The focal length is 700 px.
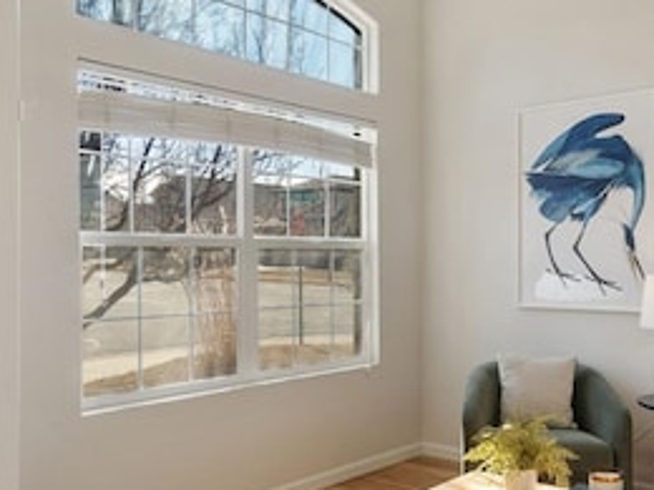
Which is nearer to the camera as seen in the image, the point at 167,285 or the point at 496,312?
the point at 167,285

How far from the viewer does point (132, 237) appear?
11.9 feet

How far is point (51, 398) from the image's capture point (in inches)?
130

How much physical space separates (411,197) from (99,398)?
92.9 inches

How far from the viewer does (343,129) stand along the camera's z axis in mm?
4575

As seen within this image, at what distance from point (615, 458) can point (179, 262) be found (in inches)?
95.6

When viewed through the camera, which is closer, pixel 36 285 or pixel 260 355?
pixel 36 285

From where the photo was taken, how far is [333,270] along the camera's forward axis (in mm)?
4525

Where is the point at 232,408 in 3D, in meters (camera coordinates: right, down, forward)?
(-0.46, 0.88, 3.92)

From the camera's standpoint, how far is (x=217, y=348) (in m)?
3.94

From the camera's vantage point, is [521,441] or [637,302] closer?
[521,441]

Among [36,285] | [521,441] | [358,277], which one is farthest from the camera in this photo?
[358,277]

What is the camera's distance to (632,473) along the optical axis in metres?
3.63

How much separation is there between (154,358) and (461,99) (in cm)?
256

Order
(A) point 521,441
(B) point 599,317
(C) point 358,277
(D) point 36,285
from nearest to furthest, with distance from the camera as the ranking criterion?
(A) point 521,441
(D) point 36,285
(B) point 599,317
(C) point 358,277

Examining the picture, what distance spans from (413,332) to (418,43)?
6.74ft

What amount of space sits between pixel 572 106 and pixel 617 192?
24.3 inches

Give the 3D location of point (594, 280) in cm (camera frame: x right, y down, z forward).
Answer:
(160, 21, 394)

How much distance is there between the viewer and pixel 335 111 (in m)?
4.41

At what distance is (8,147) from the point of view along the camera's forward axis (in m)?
2.73

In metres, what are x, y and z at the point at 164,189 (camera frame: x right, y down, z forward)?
(-0.77, -0.28, 3.76)

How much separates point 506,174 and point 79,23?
251cm

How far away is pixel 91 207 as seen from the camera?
3.53 meters
